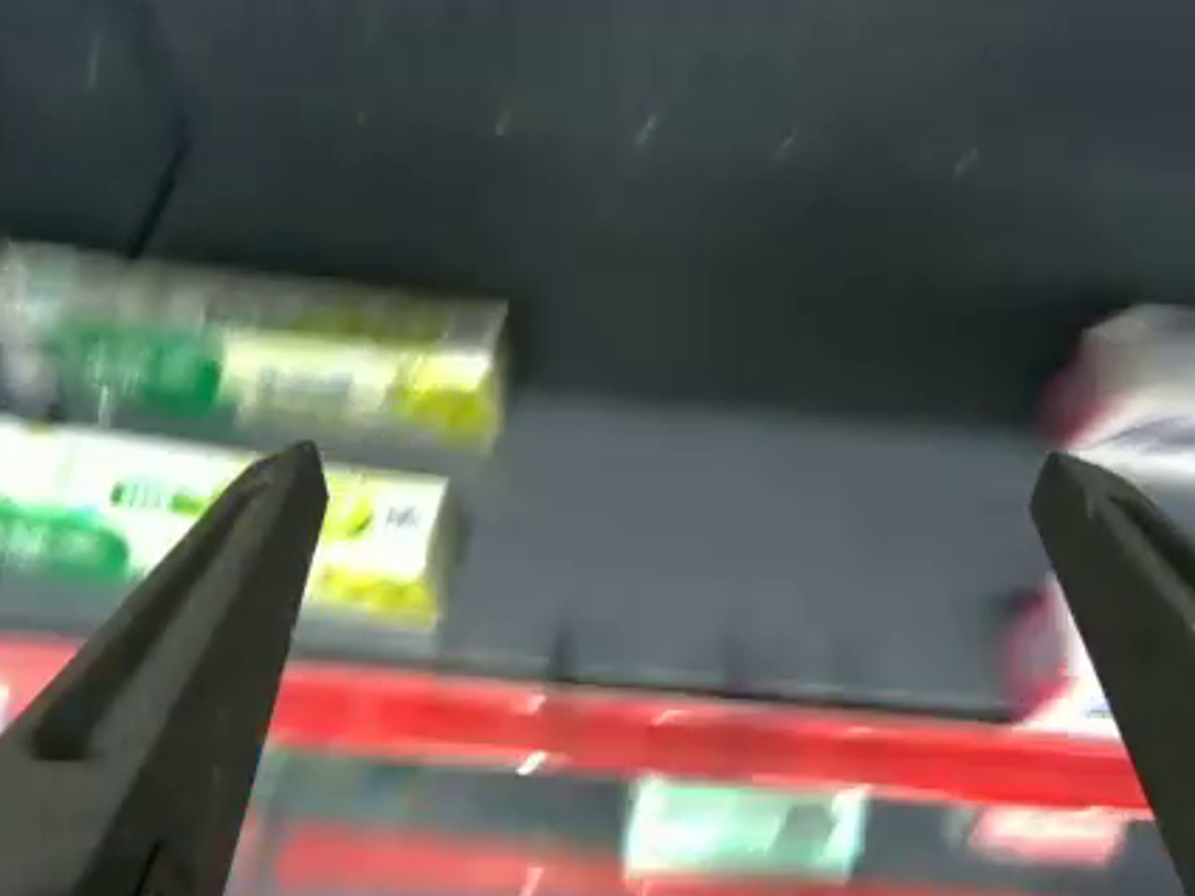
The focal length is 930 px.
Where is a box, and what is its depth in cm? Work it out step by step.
Pixel: (269, 353)
Endpoints: (225, 425), (244, 274)
Span in pixels = √((244 − 225)² + (425 − 274)²) = 152 px
Real span ≈ 6.3 cm
Depth = focal length × real span / span in pixels = 930 × 6.3 / 152 = 38.5 cm
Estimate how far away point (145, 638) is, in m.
0.096
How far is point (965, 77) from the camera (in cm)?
42.9
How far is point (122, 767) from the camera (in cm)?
8.0
